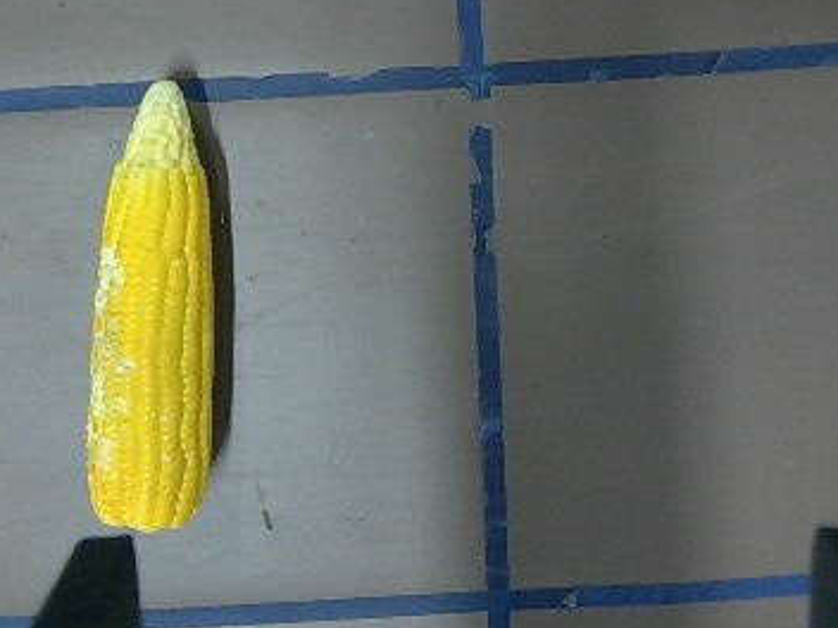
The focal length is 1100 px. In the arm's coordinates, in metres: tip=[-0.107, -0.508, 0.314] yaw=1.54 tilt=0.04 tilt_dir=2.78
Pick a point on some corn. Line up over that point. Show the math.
Corn: pixel (153, 300)
Spot straight below the gripper: (405, 240)
Offset right in the image ≈ -0.103 m
Offset up in the image ≈ -0.016 m
Image right, in the arm's axes = (cos(yaw), sin(yaw)) = (cos(1.54), sin(1.54)) = (0.031, 1.000)
Image up, in the arm's axes = (-sin(yaw), cos(yaw)) = (-1.000, 0.031)
Move = offset right · image right + offset up · image up = -0.103 · (0.031, 1.000) + (-0.016) · (-1.000, 0.031) = (0.013, -0.103) m
Target = tip + move = (-0.107, -0.508) + (0.013, -0.103) = (-0.094, -0.611) m
Length of the move = √(0.013² + (-0.103)²) = 0.104 m
Lined up before the move (within 0.02 m)? 0.104 ≥ 0.02, so no
